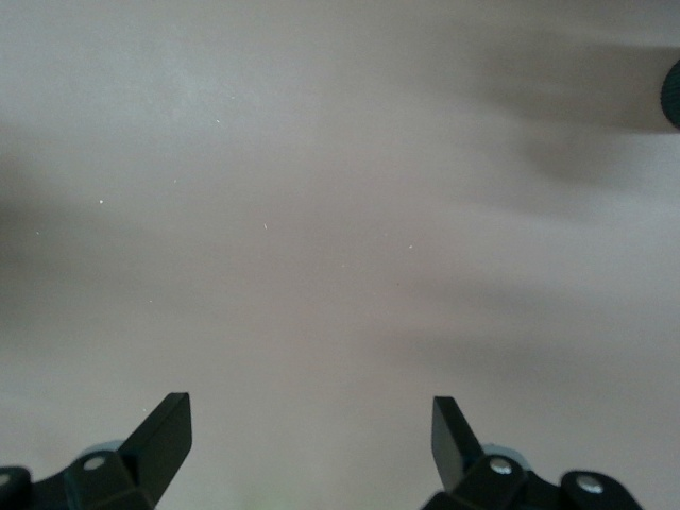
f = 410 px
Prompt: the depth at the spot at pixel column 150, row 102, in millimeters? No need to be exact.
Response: 511 mm

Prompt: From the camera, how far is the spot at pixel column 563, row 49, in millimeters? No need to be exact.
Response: 478 mm

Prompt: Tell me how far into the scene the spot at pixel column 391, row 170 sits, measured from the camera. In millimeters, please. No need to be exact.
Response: 516 mm

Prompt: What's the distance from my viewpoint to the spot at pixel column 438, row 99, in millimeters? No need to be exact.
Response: 496 mm

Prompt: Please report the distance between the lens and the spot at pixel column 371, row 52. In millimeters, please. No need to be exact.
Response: 488 mm

